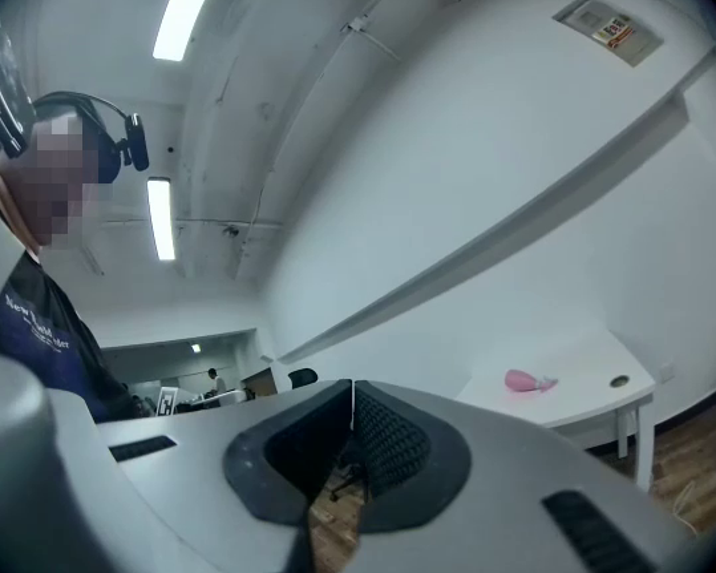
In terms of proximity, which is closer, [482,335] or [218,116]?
[482,335]

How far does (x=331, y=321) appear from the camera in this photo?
187.3cm

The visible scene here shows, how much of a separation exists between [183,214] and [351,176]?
203.3 cm

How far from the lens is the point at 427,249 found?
1132mm

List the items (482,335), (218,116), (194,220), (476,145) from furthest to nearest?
(194,220)
(218,116)
(482,335)
(476,145)

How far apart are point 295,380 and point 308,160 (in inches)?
87.58

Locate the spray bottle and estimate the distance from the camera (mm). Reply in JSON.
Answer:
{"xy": [528, 382], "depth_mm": 616}

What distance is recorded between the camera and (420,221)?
1.150 m

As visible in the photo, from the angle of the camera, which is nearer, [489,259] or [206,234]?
[489,259]

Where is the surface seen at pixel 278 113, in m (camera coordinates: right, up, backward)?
(-0.748, 1.656, -1.474)

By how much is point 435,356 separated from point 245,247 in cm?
276.3

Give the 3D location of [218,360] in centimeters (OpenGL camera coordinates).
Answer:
(-366.4, -198.2, -444.8)

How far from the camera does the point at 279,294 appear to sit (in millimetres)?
2797

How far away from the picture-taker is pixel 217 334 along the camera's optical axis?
2.833 m

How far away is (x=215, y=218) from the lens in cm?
229.0

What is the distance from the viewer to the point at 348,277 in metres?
1.653

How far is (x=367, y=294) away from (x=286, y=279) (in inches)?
59.66

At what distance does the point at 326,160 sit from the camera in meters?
1.816
